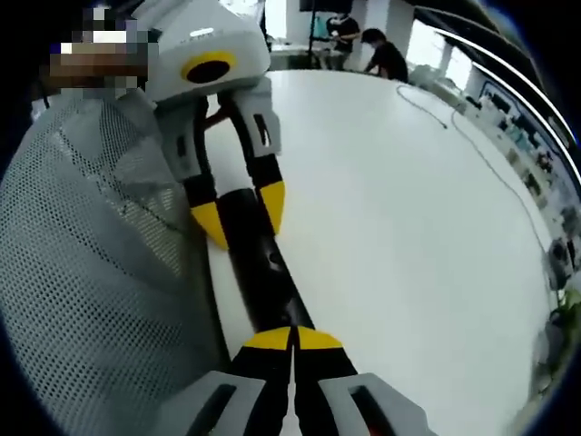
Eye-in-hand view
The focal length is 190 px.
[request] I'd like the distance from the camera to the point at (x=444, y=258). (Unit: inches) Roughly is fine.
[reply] 6
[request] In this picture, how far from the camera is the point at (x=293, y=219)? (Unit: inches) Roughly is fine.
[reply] 7
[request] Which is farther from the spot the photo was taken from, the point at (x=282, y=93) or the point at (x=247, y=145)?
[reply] point at (x=282, y=93)
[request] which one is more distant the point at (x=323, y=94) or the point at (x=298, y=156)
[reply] point at (x=323, y=94)
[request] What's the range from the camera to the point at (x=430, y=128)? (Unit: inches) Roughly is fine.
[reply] 13
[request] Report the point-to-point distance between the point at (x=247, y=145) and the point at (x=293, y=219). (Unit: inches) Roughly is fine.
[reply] 3
